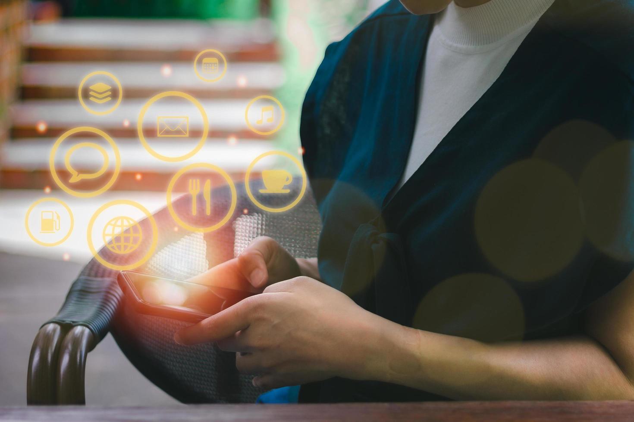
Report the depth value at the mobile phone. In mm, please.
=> ~664 millimeters
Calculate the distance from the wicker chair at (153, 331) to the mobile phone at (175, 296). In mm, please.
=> ~270 millimeters
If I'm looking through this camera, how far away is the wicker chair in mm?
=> ~913 millimeters
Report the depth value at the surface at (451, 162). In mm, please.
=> ~670 millimeters
